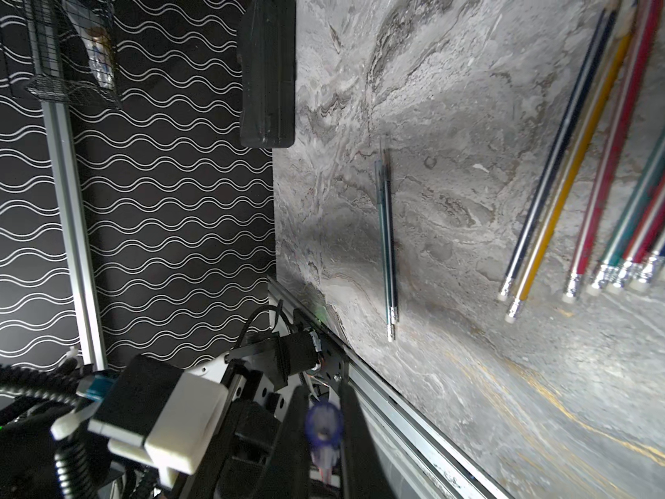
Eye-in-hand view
1. how far away is the protective cover at pixel column 324, row 425 from the camera in this shot
Use inches.
Maybe 2.8 inches.
2. I'm trying to figure out if the surface at column 340, row 406 or the surface at column 338, row 164 is closer to the camera. Which?
The surface at column 340, row 406 is nearer.
3. How far does the surface at column 606, row 176 lie from the point of view of this shot? Use inches.
Looks like 6.1 inches.
4. How far is the surface at column 80, row 252 from where the picture was taken? Use inches.
Looks like 21.0 inches.
5. How much distance separates the camera from the surface at column 64, row 279? Use inches.
It's roughly 21.5 inches from the lens.
6. What distance separates the surface at column 143, row 77 from the camera? Use inches.
I'd say 22.2 inches.
